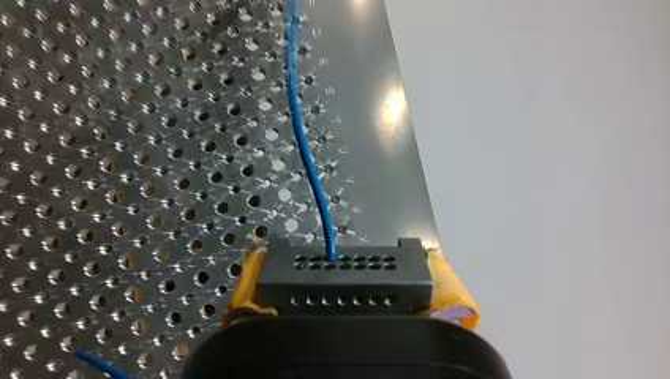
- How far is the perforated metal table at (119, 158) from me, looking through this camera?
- Approx. 29 cm.
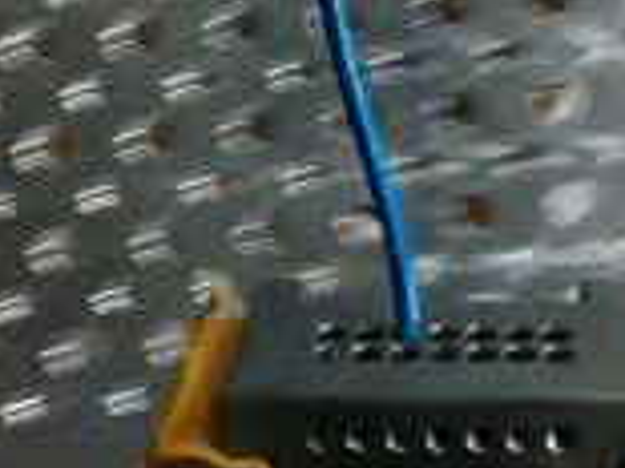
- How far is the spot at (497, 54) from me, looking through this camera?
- Approx. 23 cm.
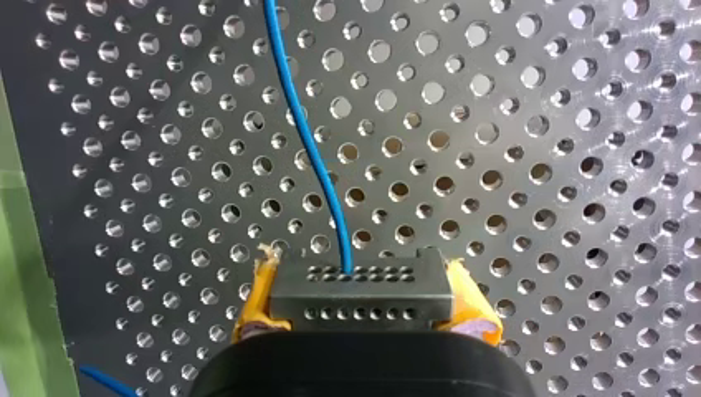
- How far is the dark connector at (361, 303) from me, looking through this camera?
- Approx. 11 cm.
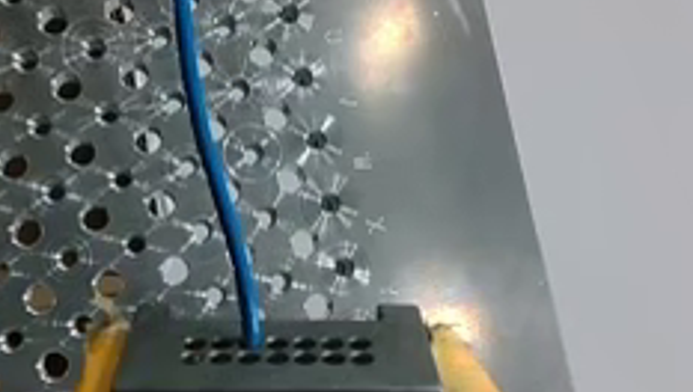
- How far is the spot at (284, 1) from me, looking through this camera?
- Approx. 28 cm.
